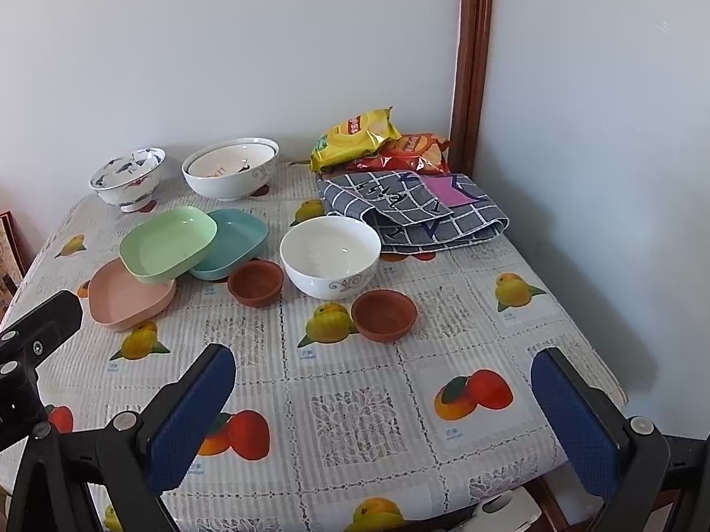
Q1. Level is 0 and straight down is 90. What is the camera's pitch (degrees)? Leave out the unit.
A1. 41

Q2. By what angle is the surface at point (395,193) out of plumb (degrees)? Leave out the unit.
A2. 71

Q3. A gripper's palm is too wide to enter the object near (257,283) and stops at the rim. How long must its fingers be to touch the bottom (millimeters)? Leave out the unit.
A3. 17

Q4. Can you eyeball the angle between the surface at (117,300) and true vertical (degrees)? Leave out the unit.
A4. 87

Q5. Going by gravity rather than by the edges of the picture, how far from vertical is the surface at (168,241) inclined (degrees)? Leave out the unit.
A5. 77

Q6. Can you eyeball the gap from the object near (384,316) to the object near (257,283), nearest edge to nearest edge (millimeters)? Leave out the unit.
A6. 91

